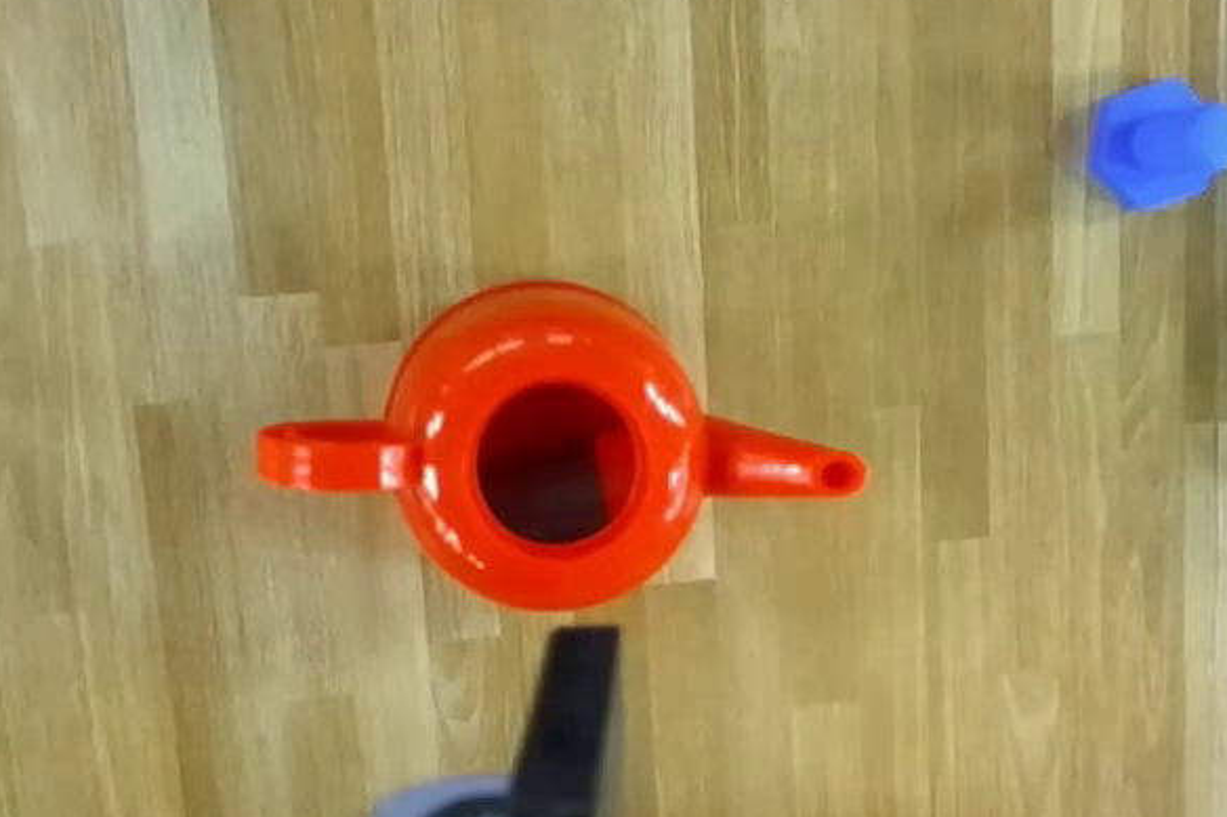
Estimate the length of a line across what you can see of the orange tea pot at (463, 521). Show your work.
Actual span ≈ 10.5 cm
Edge pixels: (484, 599), (640, 313)
Span in the image = √((640 − 484)² + (599 − 313)²) = 326 px
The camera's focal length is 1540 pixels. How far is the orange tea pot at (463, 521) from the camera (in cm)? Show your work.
Depth = focal length × actual span ÷ span in the image = 1540 × 10.5 ÷ 326 = 49.6 cm
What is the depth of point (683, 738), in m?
0.598
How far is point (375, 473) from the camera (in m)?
0.477
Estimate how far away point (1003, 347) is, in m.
0.592
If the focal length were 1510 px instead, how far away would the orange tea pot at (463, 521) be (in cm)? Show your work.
Depth = focal length × actual span ÷ span in the image = 1510 × 10.5 ÷ 326 = 48.6 cm
